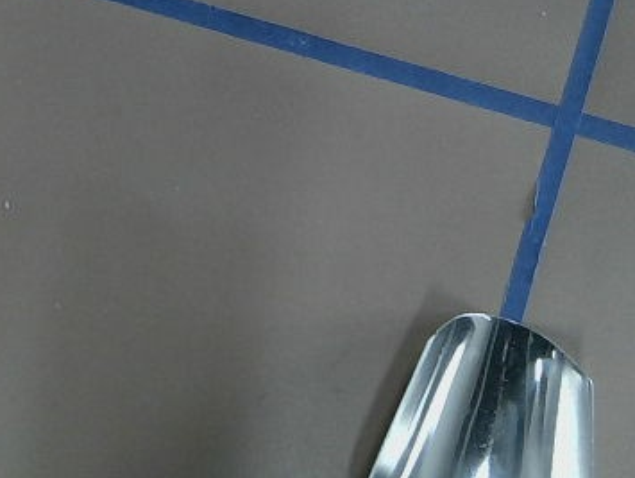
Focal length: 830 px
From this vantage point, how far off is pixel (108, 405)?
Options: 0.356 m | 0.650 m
0.356 m
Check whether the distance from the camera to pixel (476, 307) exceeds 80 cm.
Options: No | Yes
No
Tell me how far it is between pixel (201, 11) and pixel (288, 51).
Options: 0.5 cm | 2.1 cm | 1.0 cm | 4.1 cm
4.1 cm
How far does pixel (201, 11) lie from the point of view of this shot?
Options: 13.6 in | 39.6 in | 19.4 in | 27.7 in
13.6 in
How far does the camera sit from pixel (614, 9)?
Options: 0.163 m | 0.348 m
0.348 m
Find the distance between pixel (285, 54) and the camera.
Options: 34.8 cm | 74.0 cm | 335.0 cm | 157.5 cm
34.8 cm
